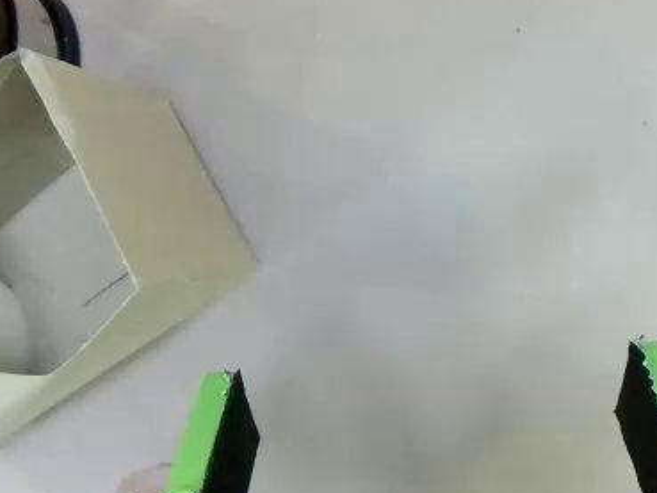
distance camera to point (120, 381):
27.3 centimetres
real distance point (56, 173) to point (305, 73):
12.3 centimetres
line length point (387, 24) to point (467, 15):
3.2 centimetres
point (56, 173) distance to camera:
27.6 centimetres
est. distance point (373, 20) to point (310, 262):
9.9 centimetres
measured depth of point (373, 20):
24.5 centimetres
point (467, 15) z-depth:
23.6 centimetres
